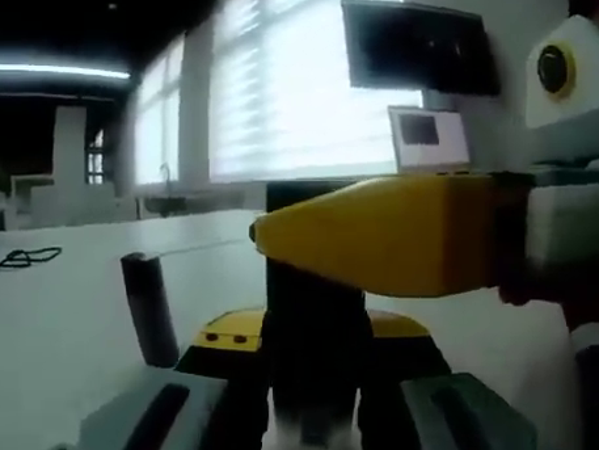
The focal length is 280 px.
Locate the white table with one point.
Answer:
(45, 332)

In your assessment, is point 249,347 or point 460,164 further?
point 460,164

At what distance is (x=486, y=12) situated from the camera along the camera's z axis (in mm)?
740

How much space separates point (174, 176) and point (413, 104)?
236.3 centimetres

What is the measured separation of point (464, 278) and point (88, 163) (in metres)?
5.162

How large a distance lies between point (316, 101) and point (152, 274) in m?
1.496

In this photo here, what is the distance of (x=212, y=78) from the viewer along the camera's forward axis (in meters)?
2.050

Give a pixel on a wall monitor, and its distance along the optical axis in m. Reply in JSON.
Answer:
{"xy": [418, 43], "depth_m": 0.794}

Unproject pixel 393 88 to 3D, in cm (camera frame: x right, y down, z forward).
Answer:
(33.8, -47.8, 86.3)

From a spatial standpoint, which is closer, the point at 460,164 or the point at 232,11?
the point at 460,164

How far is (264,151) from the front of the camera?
1774 mm

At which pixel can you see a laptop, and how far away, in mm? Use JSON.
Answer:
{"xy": [431, 137], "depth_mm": 931}

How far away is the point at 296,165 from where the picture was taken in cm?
161.9

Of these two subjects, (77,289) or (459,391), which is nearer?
(459,391)

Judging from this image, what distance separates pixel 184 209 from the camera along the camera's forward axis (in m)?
2.450

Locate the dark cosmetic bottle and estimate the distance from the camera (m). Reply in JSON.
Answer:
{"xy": [316, 337], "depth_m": 0.089}

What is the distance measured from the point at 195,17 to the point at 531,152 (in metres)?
3.089

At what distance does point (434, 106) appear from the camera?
40.62 inches

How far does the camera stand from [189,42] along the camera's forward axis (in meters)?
2.260

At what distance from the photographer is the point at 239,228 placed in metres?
0.730

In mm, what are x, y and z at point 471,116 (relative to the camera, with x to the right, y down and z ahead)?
(720, -434, 934)
